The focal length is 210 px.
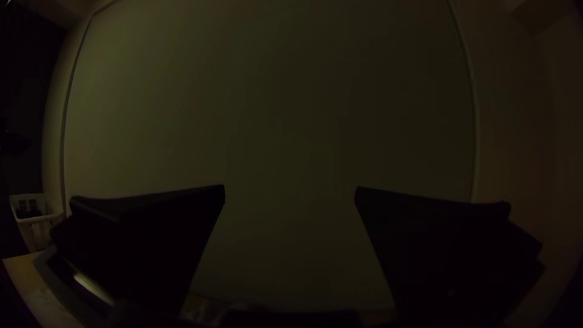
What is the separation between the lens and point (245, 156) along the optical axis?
50.1 centimetres

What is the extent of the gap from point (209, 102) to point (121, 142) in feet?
1.275

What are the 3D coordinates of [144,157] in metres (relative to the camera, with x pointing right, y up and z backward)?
(-0.454, -0.059, -0.532)

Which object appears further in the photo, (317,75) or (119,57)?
(119,57)

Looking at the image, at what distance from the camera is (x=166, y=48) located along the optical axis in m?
0.537

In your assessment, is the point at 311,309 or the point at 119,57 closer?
the point at 311,309

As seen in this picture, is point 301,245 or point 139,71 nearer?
point 301,245

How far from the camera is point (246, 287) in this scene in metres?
0.479

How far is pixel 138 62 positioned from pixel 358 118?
726 mm

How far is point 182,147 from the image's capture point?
20.51 inches

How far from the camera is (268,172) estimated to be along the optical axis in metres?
0.494

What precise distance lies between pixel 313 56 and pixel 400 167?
355 millimetres

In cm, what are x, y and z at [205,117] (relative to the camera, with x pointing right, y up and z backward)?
(-22.3, 5.5, -51.7)

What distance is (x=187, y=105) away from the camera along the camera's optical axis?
52.4 cm

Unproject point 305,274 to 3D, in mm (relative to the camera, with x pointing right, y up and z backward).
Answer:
(39, -362, -471)

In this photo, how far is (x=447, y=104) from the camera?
460mm

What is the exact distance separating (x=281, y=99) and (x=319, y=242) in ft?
1.206

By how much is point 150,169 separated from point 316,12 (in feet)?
2.158

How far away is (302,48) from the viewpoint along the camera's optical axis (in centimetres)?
49.0

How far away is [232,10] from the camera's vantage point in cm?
51.3

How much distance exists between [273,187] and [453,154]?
0.512m
